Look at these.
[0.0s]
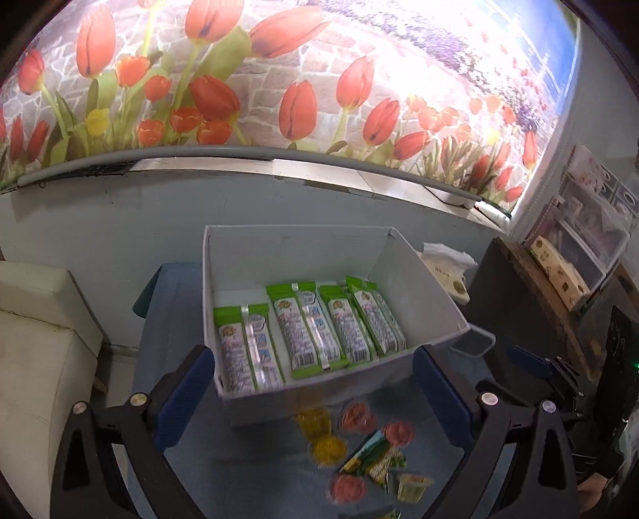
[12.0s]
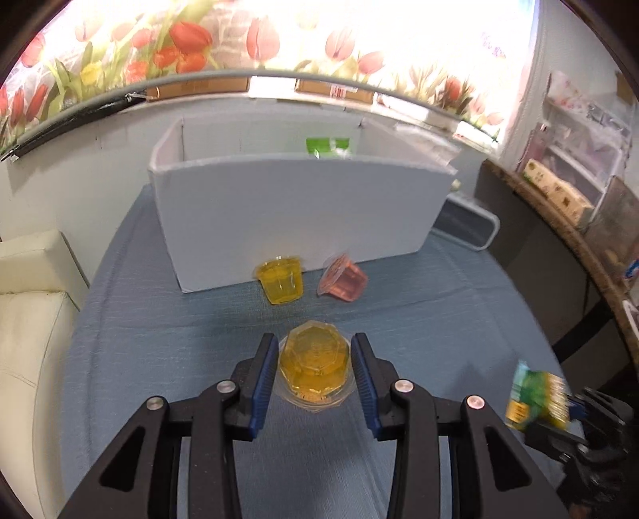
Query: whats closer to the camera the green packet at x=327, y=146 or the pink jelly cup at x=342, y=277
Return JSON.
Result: {"value": "pink jelly cup"}
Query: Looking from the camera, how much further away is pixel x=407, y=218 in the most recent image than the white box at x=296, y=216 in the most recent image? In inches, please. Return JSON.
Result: {"value_in": 2.2}
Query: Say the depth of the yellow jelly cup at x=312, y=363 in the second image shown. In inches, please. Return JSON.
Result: {"value_in": 4.2}
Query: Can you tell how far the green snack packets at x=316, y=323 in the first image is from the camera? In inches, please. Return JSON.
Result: {"value_in": 13.2}
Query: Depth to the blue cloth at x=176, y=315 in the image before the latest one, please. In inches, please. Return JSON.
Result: {"value_in": 11.9}
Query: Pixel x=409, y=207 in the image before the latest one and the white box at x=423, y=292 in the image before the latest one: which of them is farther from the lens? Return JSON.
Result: {"value": "pixel x=409, y=207 in the image before the latest one"}
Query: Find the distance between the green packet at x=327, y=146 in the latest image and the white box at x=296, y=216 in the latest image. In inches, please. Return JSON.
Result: {"value_in": 5.8}
